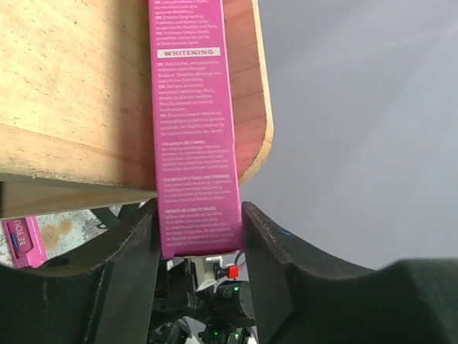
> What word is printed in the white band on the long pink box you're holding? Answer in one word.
Whitening
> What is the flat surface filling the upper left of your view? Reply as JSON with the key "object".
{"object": "wooden board"}
> Determine the axial distance between the fingertips and the pink toothpaste carton at (194, 118). Use a full sentence.
Along where the gripper points, the separation between its tips and the pink toothpaste carton at (194, 118) is 0.4 in.
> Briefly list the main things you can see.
Pink cartons, a wooden board, dark gripper fingers, a grey surface, black equipment with a red part
